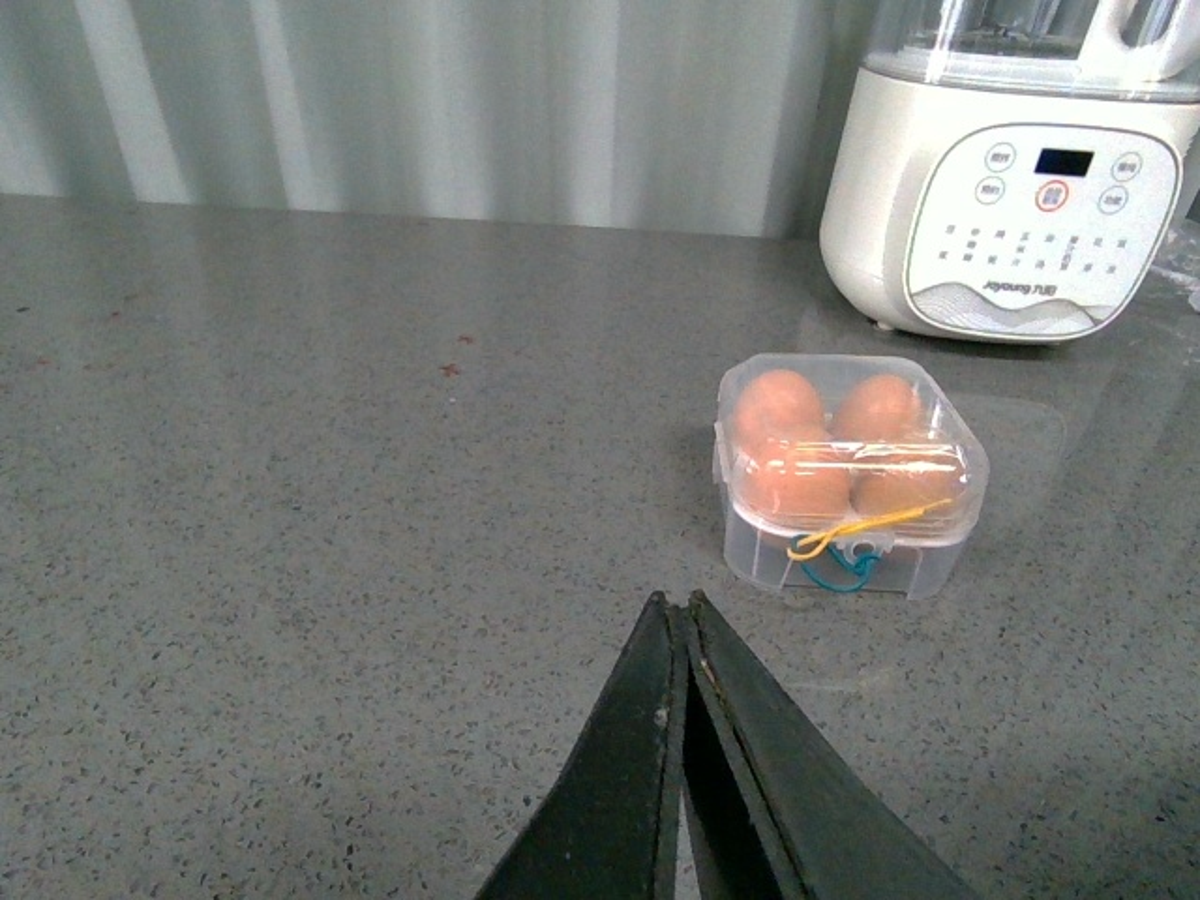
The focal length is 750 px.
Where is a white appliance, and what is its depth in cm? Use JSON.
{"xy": [1019, 132], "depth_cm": 43.8}
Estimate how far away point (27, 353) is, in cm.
46.5
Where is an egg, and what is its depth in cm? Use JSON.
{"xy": [882, 411], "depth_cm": 33.0}
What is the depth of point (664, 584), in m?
0.309
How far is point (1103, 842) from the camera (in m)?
0.221
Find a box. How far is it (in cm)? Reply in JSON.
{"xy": [848, 467], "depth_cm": 28.8}
